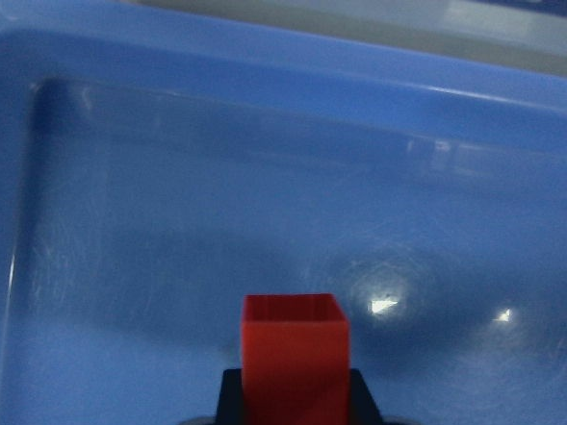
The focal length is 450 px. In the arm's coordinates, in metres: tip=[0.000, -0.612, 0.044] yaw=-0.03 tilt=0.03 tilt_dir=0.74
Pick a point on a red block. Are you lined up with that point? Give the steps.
Red block: at (296, 365)
Going straight down, the gripper lands at: (295, 392)
Gap right in the image: about -0.003 m
Gap up in the image: about 0.017 m
Image right, in the arm's axes = (cos(yaw), sin(yaw)) = (cos(-0.03), sin(-0.03)) = (1.000, -0.030)
Image up, in the arm's axes = (-sin(yaw), cos(yaw)) = (0.030, 1.000)
Move = gap right * image right + gap up * image up = -0.003 * (1.000, -0.030) + 0.017 * (0.030, 1.000) = (-0.002, 0.017) m
New position = tip + move = (0.000, -0.612) + (-0.002, 0.017) = (-0.002, -0.595) m
Distance to move = sqrt((-0.002)^2 + 0.017^2) = 0.017 m
Lined up (within 0.02 m)? 0.017 < 0.02, so yes
